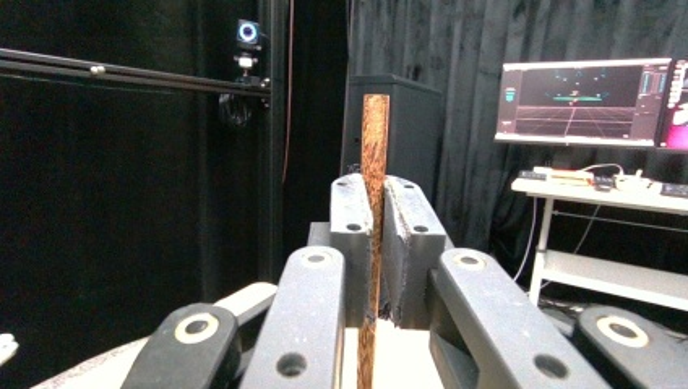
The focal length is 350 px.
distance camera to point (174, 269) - 1.23 m
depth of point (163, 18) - 1.06 m
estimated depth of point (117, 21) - 0.96 m
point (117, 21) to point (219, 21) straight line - 0.35 m
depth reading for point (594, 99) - 1.47 m
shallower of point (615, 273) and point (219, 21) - point (219, 21)
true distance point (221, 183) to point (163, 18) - 0.58 m
